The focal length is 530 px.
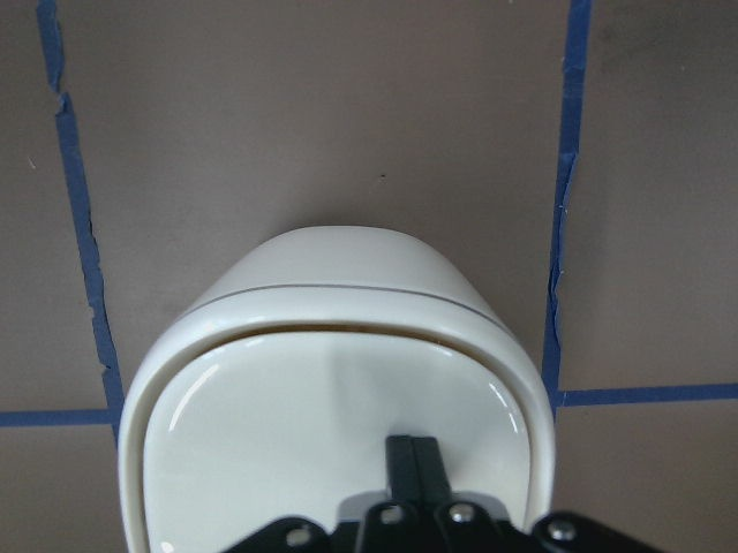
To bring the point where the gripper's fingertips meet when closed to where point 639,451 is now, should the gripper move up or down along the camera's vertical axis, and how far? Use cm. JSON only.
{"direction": "down", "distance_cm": 4.7}

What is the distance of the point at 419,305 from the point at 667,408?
0.236m

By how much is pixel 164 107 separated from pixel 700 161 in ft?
0.872

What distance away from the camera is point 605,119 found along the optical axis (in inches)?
10.25

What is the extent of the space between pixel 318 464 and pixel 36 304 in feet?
0.693

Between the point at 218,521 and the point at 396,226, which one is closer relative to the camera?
the point at 218,521

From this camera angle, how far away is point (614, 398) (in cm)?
30.7

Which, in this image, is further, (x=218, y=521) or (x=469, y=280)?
(x=469, y=280)

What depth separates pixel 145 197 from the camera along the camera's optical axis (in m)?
0.266

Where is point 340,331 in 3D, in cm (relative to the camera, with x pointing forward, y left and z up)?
(14.4, 1.0, -1.6)

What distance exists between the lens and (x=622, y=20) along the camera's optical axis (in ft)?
0.811

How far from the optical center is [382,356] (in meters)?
0.144

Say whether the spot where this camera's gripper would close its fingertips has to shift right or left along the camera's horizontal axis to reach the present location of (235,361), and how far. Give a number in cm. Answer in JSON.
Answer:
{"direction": "left", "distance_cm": 4.8}

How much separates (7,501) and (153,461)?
245mm

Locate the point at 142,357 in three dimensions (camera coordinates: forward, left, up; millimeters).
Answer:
(293, 128, -47)

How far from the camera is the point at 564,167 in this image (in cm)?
26.7

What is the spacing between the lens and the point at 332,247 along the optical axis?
21.3 cm

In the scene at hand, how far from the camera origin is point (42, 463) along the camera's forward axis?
1.021 feet

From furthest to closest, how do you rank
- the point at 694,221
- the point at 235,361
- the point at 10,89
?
the point at 694,221 > the point at 10,89 > the point at 235,361

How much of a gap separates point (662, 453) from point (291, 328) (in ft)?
0.910

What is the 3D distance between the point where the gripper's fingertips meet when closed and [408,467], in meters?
0.025

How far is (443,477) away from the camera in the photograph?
132mm

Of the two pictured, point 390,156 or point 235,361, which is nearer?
point 235,361

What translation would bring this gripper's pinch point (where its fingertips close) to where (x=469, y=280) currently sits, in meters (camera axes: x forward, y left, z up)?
(0.124, -0.039, 0.056)

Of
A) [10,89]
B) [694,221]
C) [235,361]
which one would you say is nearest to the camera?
[235,361]

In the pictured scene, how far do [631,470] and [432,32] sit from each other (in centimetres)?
27.5

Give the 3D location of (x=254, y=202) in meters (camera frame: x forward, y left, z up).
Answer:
(0.269, 0.061, 0.036)
